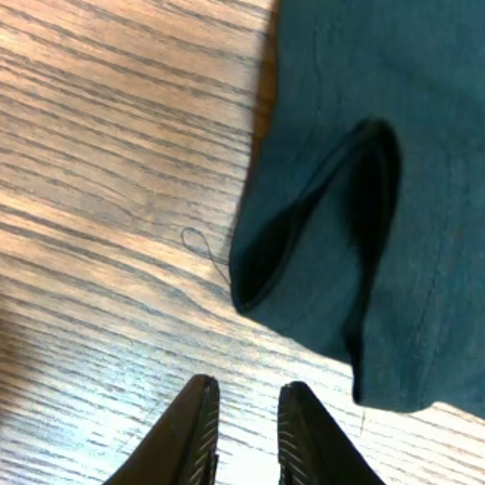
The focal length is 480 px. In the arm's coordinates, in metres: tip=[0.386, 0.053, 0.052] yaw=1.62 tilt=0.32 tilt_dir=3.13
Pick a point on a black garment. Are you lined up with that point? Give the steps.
Black garment: at (479, 235)
Where the gripper would land: (245, 311)
Error right in the image ≈ 0.073 m
Error up in the image ≈ 0.024 m
Image right, in the arm's axes = (cos(yaw), sin(yaw)) = (cos(1.62), sin(1.62)) = (-0.049, 0.999)
Image up, in the arm's axes = (-sin(yaw), cos(yaw)) = (-0.999, -0.049)
Move = error right × image right + error up × image up = 0.073 × (-0.049, 0.999) + 0.024 × (-0.999, -0.049) = (-0.028, 0.072) m
New position = tip + move = (0.386, 0.053) + (-0.028, 0.072) = (0.358, 0.125) m
Length of the move = √((-0.028)² + 0.072²) = 0.077 m
Lined up (within 0.02 m)? 0.077 ≥ 0.02, so no
